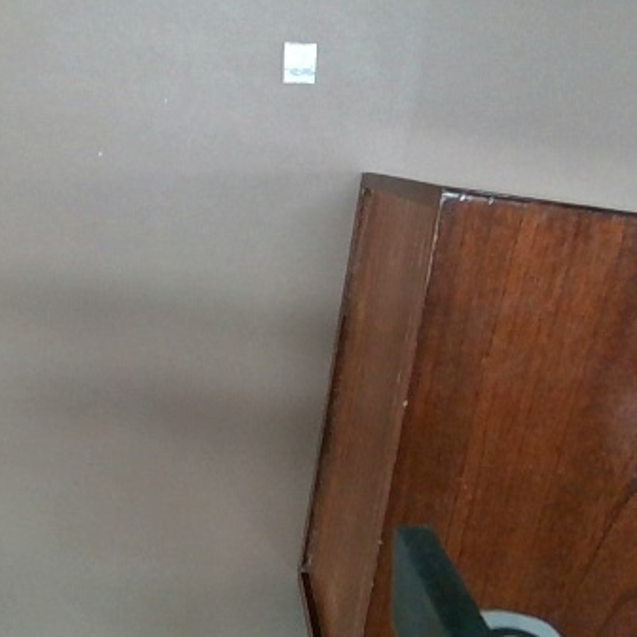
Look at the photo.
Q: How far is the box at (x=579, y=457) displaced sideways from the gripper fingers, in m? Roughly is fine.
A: 0.20 m right.
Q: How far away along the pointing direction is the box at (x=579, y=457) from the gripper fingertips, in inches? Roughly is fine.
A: 9 in.
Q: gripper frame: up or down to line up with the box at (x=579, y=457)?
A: Down.
